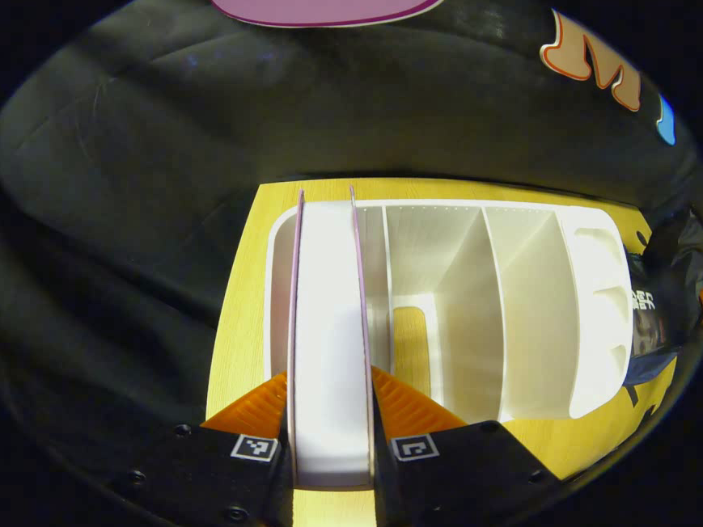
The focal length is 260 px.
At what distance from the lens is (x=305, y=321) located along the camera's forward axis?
112 mm

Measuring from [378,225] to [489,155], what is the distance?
219mm

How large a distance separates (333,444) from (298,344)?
0.172 feet

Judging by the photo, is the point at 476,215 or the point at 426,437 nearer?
the point at 426,437

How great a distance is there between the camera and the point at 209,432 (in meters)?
0.059

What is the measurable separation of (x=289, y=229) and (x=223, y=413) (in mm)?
131

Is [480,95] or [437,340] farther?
[437,340]

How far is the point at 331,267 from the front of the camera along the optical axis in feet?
0.417

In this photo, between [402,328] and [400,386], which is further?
[402,328]

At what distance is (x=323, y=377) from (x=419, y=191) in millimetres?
310

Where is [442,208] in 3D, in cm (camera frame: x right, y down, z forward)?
(6.7, -4.6, 17.9)

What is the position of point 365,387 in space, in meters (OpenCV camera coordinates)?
(0.007, 0.058, 0.096)

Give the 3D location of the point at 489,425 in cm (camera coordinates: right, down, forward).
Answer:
(5.0, 6.4, 6.4)

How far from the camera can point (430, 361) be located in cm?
28.1

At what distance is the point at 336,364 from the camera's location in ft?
0.333

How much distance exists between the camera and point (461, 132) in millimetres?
240

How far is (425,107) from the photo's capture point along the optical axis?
21.2 centimetres

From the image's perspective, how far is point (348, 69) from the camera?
168 mm

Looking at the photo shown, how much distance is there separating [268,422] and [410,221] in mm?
173

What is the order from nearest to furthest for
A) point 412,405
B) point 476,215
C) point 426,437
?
point 426,437, point 412,405, point 476,215

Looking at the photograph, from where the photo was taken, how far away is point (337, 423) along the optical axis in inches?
3.34

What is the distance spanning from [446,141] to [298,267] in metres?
0.251

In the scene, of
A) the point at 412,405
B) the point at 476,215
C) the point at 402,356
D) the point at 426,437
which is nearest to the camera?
the point at 426,437
